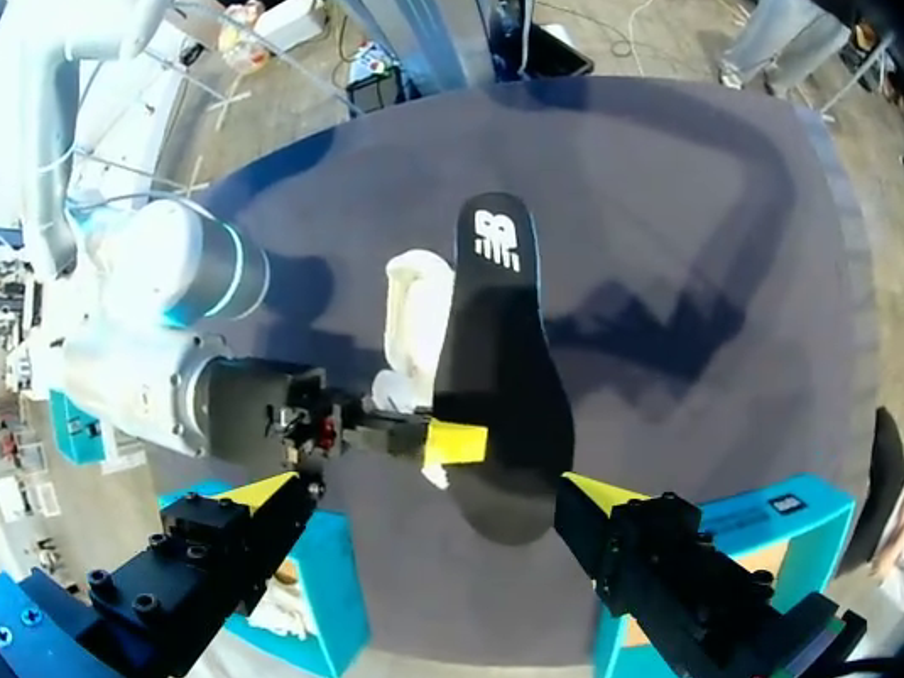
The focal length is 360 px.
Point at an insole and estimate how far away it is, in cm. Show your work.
Pixel: (495, 382)
Edge pixels: (436, 383), (550, 359)
Size in pixels = √((550 - 436)² + (383 - 359)²) = 116 px
True size ≈ 7.2 cm
Distance from the camera = focal length · true size / size in pixels = 360 · 7.2 / 116 = 22.3 cm
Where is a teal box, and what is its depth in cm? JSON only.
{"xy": [323, 557], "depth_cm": 44.1}
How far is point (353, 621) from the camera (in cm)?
47.9
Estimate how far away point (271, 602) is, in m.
0.474
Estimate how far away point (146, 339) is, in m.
0.203
